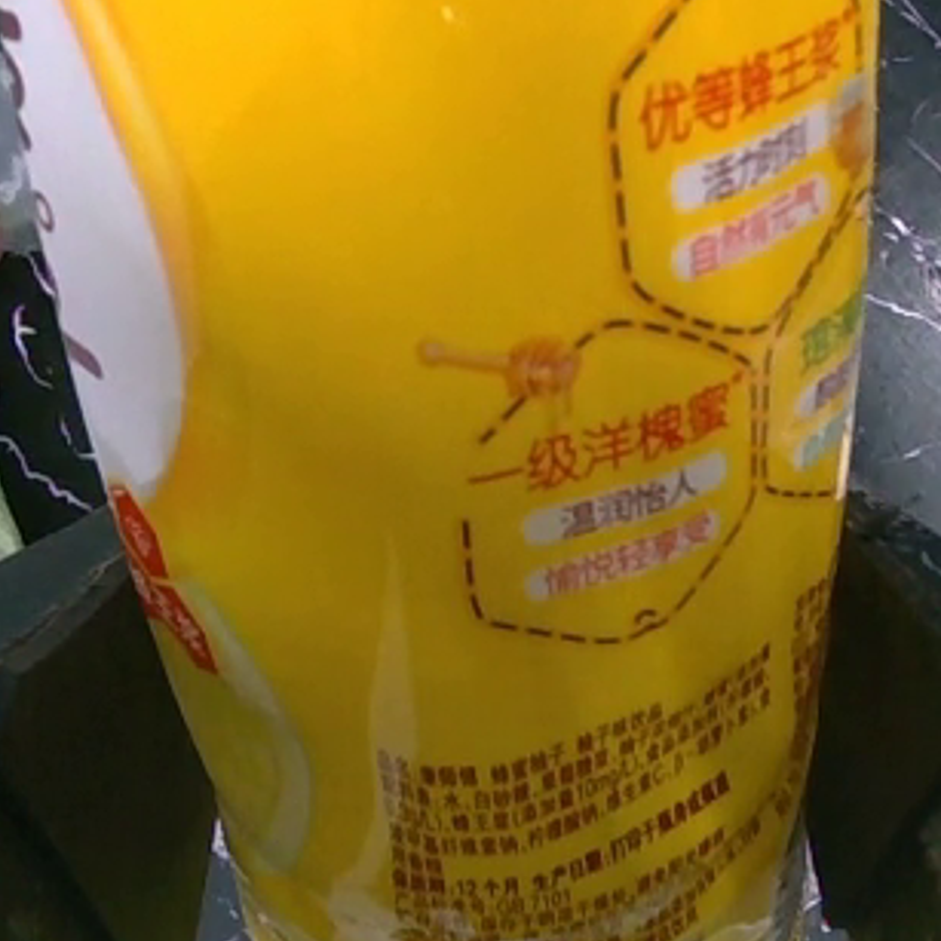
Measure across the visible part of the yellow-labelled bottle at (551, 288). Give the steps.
Real size ~ 5.3 cm
Edges: (56, 288), (862, 288)
Size in the image = 862 - 56 = 806 px
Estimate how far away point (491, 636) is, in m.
0.07
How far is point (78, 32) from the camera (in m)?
0.07
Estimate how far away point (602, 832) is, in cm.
8.5
